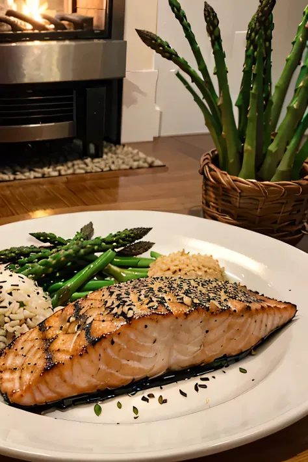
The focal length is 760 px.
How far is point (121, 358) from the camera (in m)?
0.601
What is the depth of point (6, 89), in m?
1.172
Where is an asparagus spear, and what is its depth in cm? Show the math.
Position in the image: (253, 115)
Opposite edges: (247, 179), (262, 32)
Apparent size = √((262 − 247)² + (179 − 32)²) = 148 px
Physical size ≈ 16.0 cm
Distance from the camera = focal length × physical size / apparent size = 760 × 16.0 / 148 = 82.2 cm
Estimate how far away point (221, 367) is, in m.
0.630
